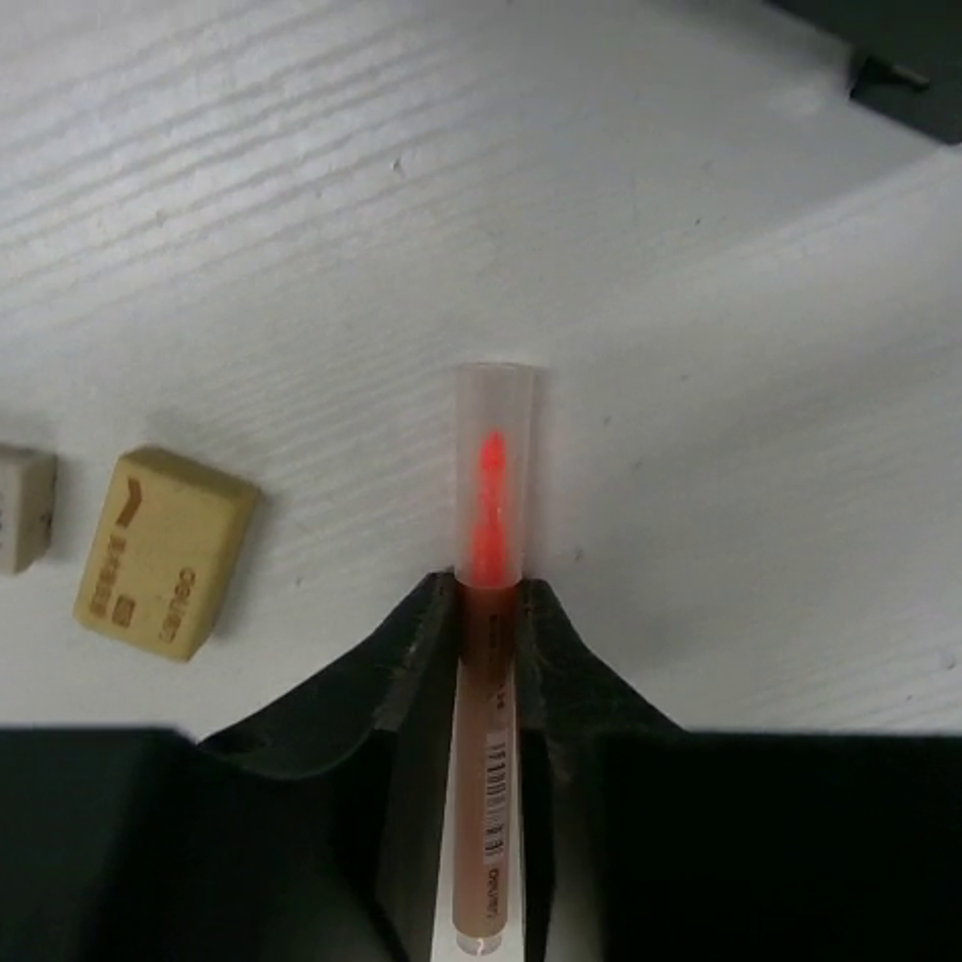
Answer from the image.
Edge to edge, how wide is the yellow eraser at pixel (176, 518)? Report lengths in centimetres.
2.3 centimetres.
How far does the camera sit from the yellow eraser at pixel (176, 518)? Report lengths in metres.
0.133 metres.
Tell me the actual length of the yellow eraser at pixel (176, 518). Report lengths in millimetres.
33 millimetres.
